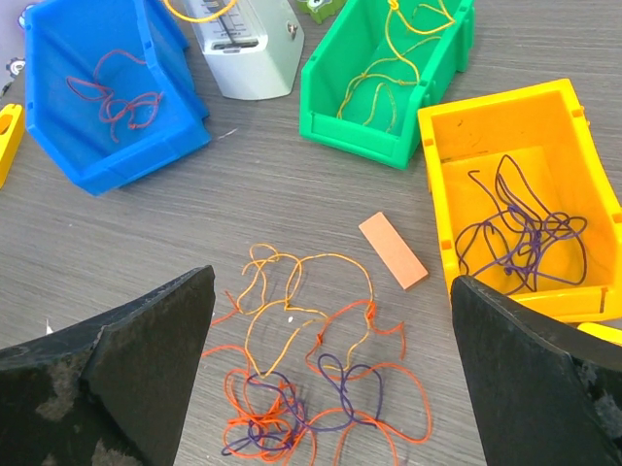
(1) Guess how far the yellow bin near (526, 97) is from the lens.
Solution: 12.6 in
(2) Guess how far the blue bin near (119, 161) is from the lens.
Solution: 18.3 in
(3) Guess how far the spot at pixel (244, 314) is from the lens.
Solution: 16.0 in
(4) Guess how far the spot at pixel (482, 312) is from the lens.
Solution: 4.5 in
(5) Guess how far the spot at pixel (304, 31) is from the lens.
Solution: 21.0 in
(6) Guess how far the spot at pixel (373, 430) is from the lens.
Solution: 13.1 in
